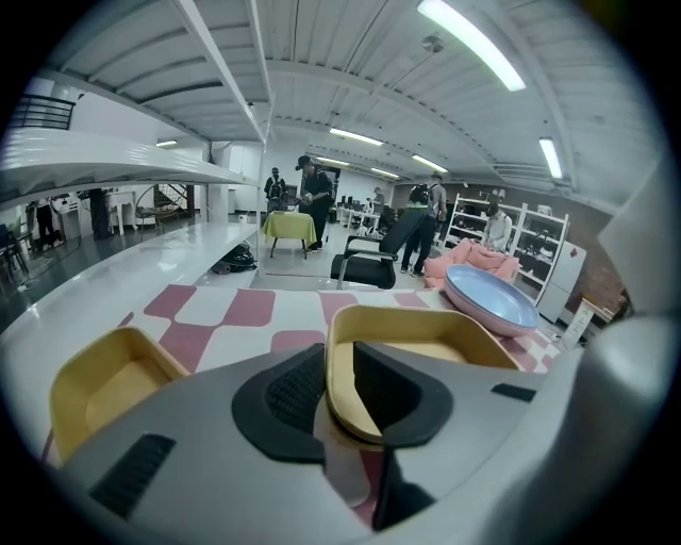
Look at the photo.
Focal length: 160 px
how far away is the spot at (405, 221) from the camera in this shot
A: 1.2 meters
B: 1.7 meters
A
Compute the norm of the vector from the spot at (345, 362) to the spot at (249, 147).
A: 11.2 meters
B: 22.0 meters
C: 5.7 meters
C
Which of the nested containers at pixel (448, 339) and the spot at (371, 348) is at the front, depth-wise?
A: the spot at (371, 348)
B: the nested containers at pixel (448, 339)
A
